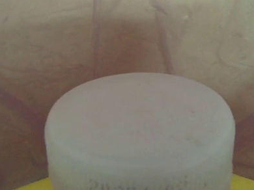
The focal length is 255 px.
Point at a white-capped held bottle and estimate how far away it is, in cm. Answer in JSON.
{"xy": [140, 140], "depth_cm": 5.7}
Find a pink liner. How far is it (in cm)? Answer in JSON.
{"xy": [122, 10], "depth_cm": 13.8}
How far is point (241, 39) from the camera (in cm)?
13.9
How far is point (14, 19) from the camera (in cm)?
12.3
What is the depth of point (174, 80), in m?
0.078
